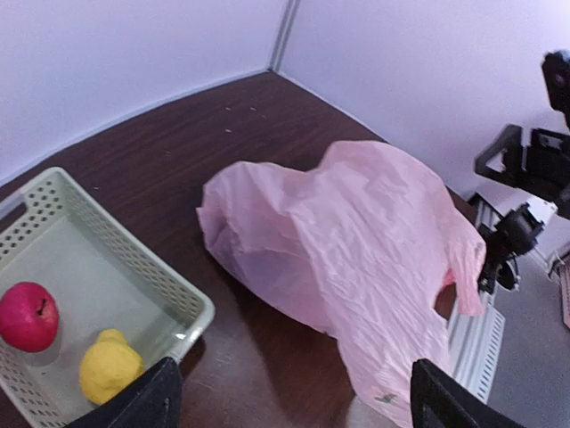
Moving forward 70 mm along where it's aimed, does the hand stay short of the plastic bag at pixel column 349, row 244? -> yes
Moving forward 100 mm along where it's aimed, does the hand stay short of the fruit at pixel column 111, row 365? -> no
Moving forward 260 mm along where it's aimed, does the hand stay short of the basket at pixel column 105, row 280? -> no
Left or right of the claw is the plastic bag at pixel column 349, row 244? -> My answer: right.
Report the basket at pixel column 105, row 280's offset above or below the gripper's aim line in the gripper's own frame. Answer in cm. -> Shift 11.3 cm down.
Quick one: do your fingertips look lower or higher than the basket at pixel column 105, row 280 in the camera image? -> The fingertips are lower in the camera image.
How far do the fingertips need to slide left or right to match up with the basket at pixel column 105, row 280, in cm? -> From here, 23.9 cm left.
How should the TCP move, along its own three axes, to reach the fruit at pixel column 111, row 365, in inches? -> Go 6.6 in left, 4.8 in down and 3.2 in forward.
